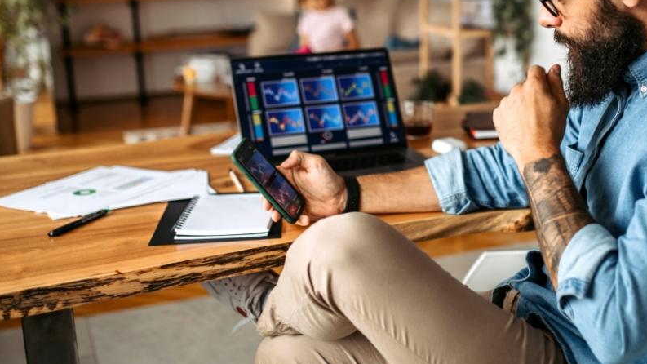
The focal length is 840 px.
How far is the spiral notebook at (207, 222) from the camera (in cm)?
146.9
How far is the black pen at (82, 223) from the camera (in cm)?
147.0
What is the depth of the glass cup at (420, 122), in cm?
205.5
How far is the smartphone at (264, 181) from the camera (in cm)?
145.6
